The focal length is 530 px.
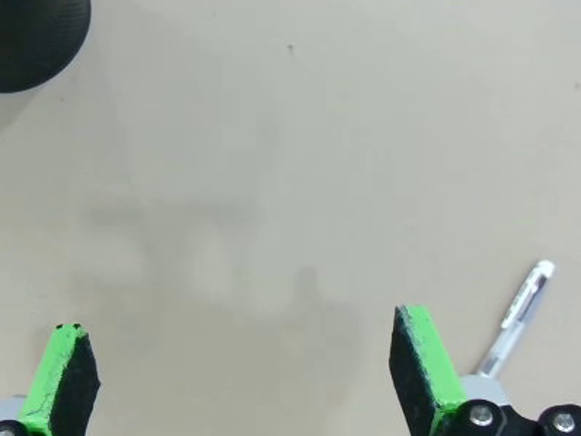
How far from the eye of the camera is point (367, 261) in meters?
0.26

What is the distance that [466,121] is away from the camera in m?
0.28

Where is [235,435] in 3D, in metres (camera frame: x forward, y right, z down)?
(0.241, -0.025, 0.105)

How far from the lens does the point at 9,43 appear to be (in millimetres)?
181

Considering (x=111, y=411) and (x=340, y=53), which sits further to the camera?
(x=340, y=53)

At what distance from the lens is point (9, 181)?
0.22m

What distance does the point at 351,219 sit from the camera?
26.2cm

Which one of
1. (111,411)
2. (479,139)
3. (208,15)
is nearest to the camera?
(111,411)

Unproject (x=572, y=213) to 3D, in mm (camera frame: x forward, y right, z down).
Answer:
(298, 176, -2)

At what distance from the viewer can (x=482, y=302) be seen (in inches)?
10.93

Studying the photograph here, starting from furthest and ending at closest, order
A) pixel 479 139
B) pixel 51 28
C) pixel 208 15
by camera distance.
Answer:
pixel 479 139 → pixel 208 15 → pixel 51 28

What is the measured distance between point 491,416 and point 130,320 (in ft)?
0.60

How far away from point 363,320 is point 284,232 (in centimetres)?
5.9

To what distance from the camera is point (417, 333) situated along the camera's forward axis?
120mm

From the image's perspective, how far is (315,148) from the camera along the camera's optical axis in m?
0.26

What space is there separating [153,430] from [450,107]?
22.8 centimetres

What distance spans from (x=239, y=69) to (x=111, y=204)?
0.09 m

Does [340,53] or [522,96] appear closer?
[340,53]

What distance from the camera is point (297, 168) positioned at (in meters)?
0.26

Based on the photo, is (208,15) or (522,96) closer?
(208,15)

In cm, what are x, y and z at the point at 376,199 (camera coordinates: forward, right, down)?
(26.6, 4.4, -0.9)

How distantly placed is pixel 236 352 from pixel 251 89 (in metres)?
0.13

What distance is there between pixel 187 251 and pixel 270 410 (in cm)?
8.7
